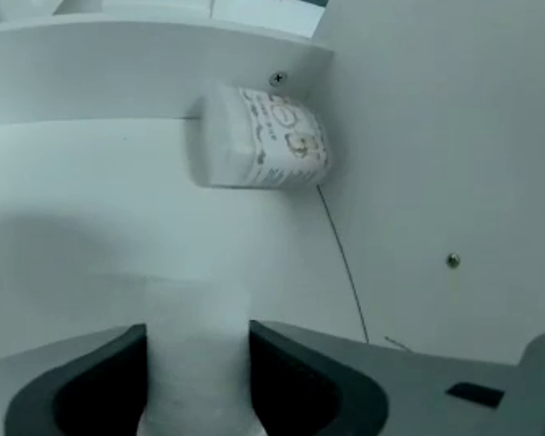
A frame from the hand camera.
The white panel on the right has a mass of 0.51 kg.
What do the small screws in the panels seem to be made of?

Metal

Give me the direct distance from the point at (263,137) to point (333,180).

0.076 m.

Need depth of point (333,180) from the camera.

0.211 m.

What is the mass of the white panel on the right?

0.51 kg

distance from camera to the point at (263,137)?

0.164 m.

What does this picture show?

A white container with a printed label lies on its side in a corner between white panels, with black gripper fingers and a blurry white object in the foreground.

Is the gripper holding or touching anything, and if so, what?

It seems to be holding a blurry, whitish object between its fingers.

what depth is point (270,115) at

0.173 m.

